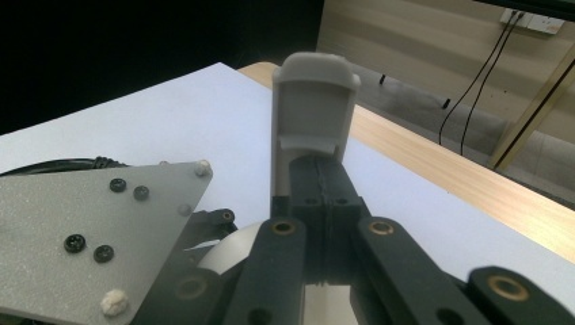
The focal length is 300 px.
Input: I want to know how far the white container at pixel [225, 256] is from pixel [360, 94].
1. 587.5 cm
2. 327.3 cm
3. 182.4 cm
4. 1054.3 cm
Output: 3
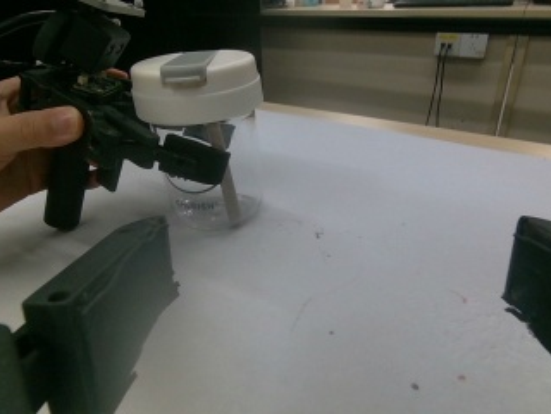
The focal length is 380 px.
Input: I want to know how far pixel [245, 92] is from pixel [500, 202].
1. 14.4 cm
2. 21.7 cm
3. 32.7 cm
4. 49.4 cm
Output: 2
